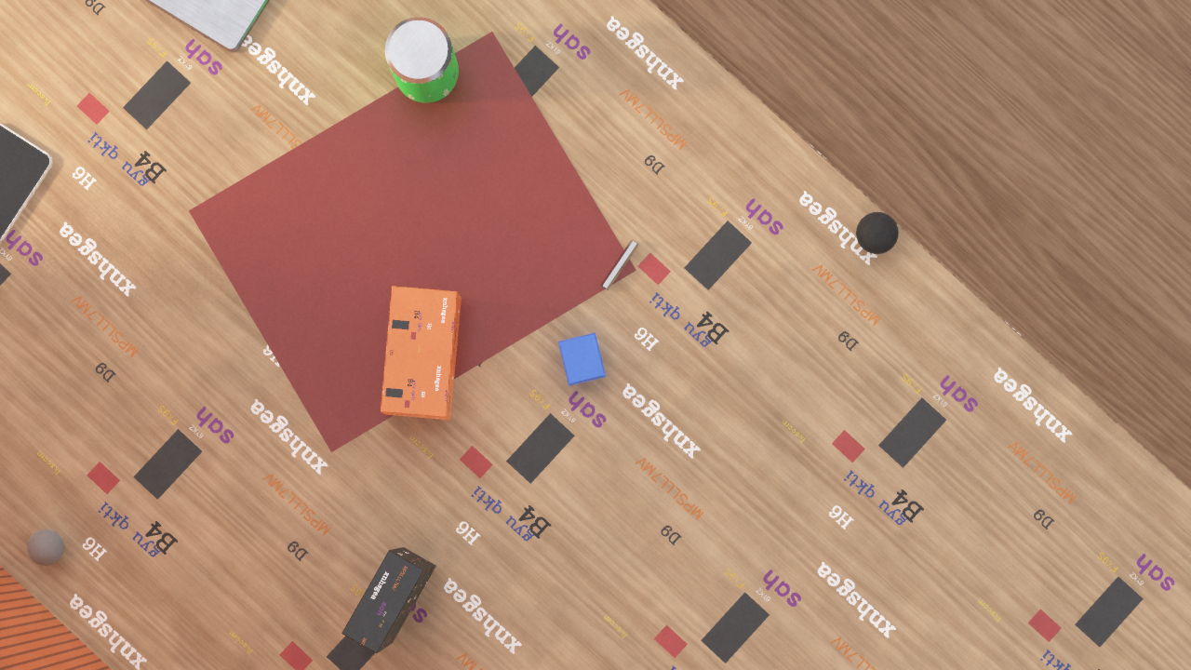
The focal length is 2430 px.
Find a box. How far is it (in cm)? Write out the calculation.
Position in the image: (421, 353)
Opposite edges: (415, 416), (426, 290)
Span in the image = sqrt((426 - 415)^2 + (416 - 290)^2) = 126 px
Real span ≈ 12.5 cm
Distance = focal length * real span / span in the image = 2430 * 12.5 / 126 = 241.1 cm
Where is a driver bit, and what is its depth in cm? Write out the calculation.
Position in the image: (620, 264)
Opposite edges: (604, 288), (635, 241)
Span in the image = sqrt((635 - 604)^2 + (288 - 241)^2) = 56 px
Real span ≈ 5.7 cm
Distance = focal length * real span / span in the image = 2430 * 5.7 / 56 = 247.3 cm
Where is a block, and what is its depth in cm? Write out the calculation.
Position in the image: (582, 359)
Opposite edges: (576, 337), (587, 381)
Span in the image = sqrt((587 - 576)^2 + (381 - 337)^2) = 45 px
Real span ≈ 4.6 cm
Distance = focal length * real span / span in the image = 2430 * 4.6 / 45 = 248.4 cm
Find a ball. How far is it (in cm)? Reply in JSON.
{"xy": [46, 547], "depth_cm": 243.0}
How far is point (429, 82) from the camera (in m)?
2.384
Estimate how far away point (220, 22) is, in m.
2.493
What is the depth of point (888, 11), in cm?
321.7
